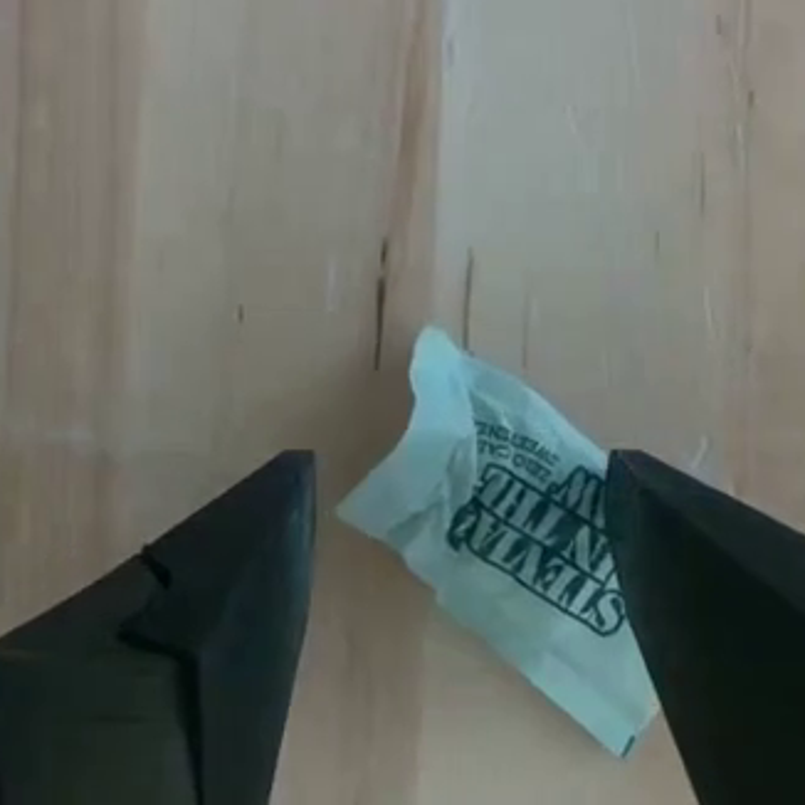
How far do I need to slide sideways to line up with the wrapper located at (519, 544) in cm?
Estimate: 0.5 cm to the right.
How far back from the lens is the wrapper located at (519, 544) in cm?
Approximately 10.6 cm.
